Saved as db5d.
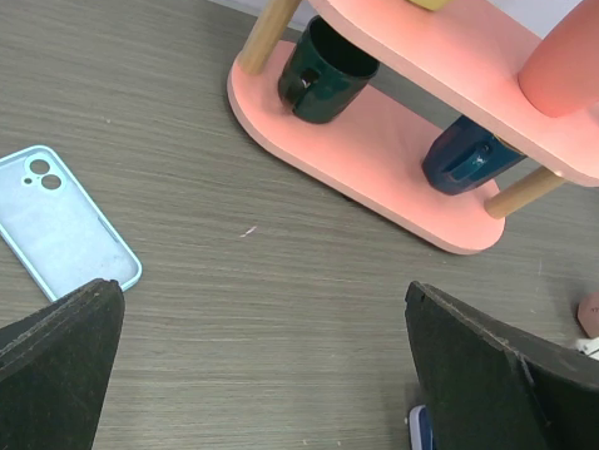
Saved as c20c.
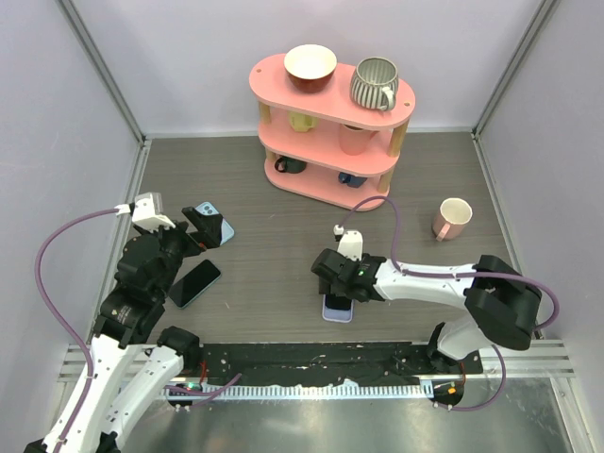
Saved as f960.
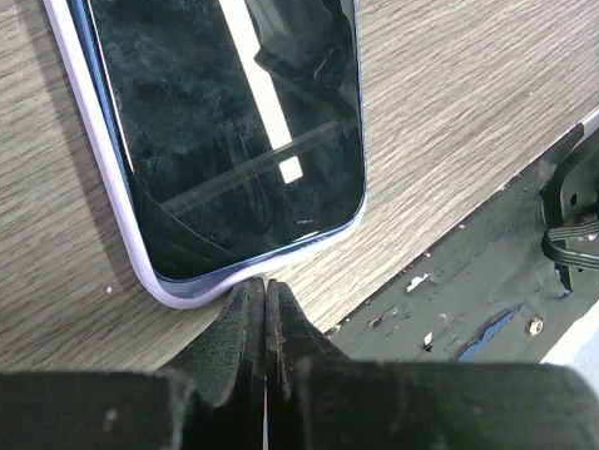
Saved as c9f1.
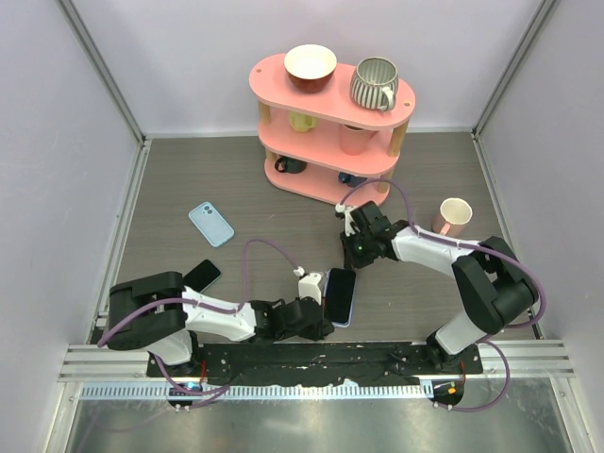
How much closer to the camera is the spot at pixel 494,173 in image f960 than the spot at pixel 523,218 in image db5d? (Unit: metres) 0.503 metres.
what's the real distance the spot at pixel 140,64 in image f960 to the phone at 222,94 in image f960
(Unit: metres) 0.023 metres.
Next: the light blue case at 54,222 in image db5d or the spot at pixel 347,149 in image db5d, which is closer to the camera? The light blue case at 54,222 in image db5d.
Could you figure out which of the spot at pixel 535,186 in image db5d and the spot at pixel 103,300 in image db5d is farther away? The spot at pixel 535,186 in image db5d.
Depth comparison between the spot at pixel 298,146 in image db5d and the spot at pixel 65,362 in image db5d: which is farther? The spot at pixel 298,146 in image db5d.
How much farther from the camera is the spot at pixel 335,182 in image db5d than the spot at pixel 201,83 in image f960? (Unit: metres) 0.420 metres.
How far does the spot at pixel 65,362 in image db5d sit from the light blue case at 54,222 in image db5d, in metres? 0.334 metres.
